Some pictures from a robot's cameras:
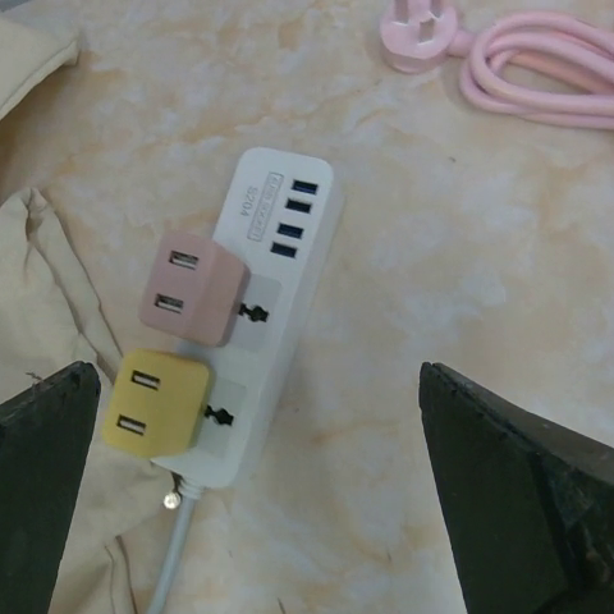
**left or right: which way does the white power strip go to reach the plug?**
left

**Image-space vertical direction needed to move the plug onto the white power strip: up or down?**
up

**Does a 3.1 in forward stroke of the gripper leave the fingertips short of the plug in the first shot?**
no

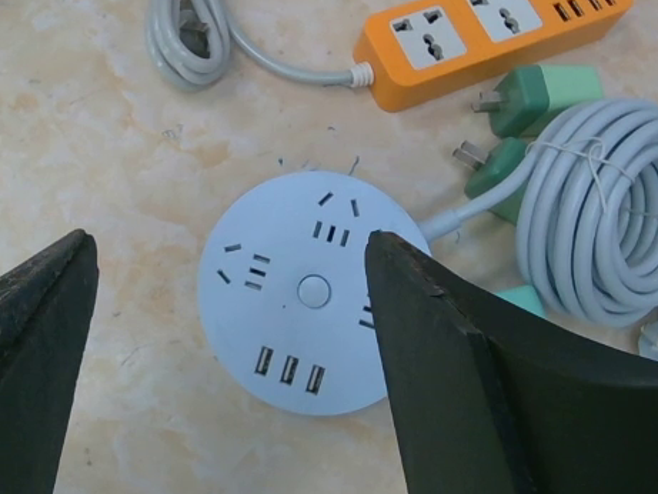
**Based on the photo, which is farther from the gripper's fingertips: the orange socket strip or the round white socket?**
orange socket strip

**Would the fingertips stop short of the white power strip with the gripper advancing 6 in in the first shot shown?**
no

